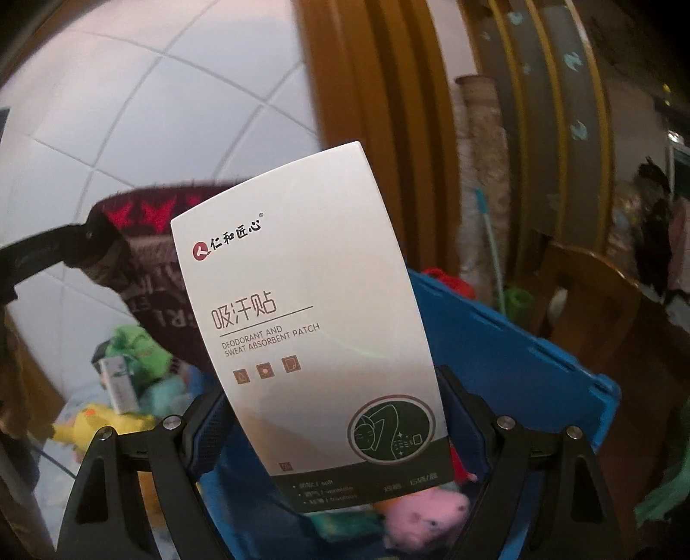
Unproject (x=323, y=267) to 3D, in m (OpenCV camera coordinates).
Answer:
(-0.005, -0.008, 0.082)

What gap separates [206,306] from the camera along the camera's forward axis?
0.275ft

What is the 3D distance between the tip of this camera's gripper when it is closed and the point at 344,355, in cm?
4.8

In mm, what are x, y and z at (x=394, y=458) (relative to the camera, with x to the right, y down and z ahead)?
(21, 62, 86)

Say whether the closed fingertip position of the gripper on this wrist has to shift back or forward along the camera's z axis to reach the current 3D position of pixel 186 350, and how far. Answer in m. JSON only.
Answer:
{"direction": "forward", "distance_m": 0.035}

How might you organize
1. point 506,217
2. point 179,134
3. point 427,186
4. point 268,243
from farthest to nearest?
point 506,217 → point 427,186 → point 179,134 → point 268,243

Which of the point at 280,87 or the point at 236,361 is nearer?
the point at 236,361

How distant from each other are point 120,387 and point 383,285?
1.949 feet

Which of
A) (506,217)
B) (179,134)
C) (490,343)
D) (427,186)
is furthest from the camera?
(506,217)

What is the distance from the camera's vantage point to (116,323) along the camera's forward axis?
69.1cm

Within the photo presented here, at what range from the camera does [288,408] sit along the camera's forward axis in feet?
0.28

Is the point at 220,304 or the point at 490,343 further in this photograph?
the point at 490,343

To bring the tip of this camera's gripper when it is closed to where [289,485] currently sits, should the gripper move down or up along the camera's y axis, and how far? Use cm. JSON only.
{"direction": "down", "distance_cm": 4.3}

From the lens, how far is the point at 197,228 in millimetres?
81

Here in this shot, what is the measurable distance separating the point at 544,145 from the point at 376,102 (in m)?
0.81

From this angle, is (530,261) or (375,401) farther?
(530,261)

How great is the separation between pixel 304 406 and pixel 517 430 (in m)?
0.07

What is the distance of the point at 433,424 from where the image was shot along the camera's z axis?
8.5 centimetres

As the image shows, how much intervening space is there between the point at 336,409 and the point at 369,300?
3.9cm

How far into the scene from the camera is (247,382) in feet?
0.28

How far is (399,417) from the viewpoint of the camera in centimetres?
8.5

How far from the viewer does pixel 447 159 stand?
78.1 cm

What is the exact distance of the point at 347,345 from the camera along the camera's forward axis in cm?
8.4

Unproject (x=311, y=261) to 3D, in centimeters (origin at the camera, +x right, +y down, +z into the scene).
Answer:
(-0.9, -1.0, 8.2)

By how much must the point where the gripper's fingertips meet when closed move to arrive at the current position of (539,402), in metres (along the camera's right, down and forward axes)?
(0.261, 0.106, 0.126)

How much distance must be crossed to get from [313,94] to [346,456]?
0.90 metres

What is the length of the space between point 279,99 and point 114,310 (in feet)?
2.88
